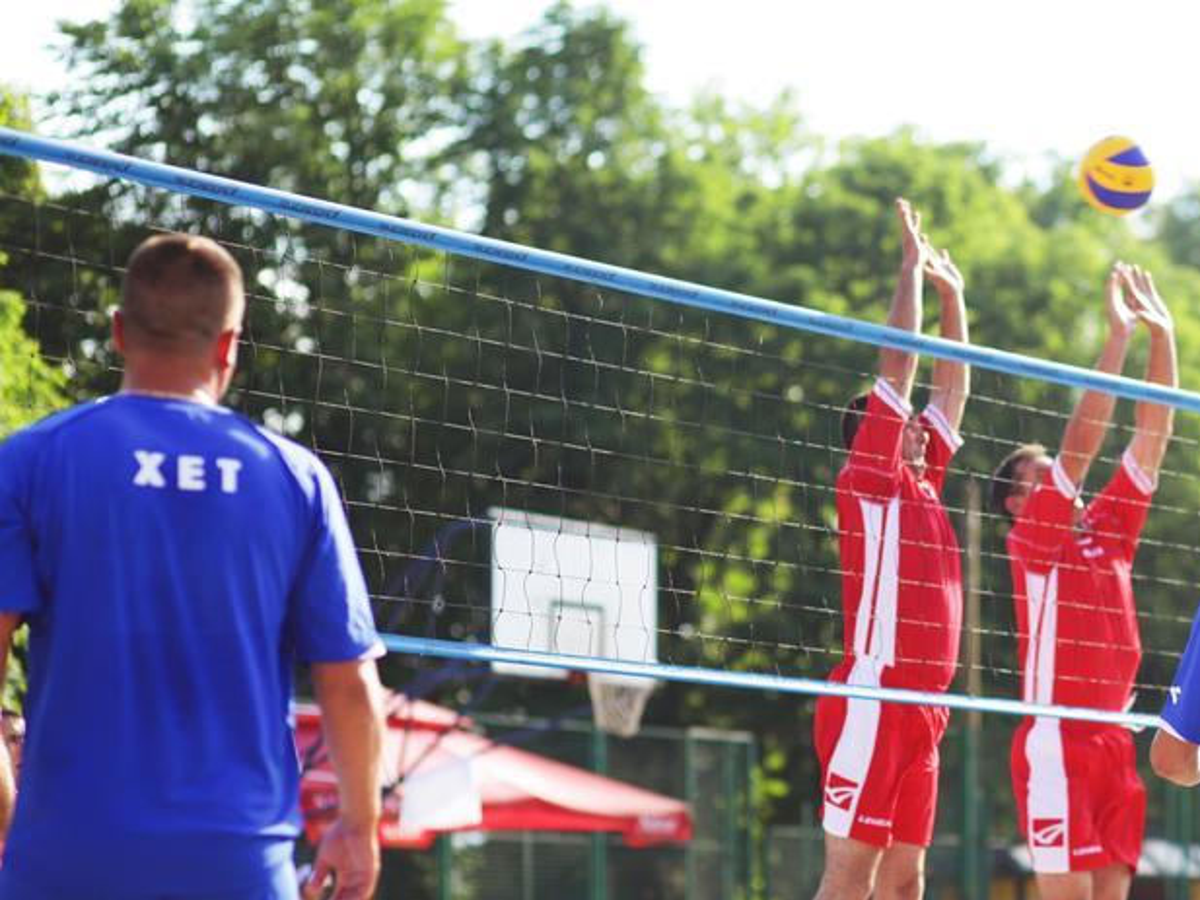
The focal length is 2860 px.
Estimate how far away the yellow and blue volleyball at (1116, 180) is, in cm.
1035.9
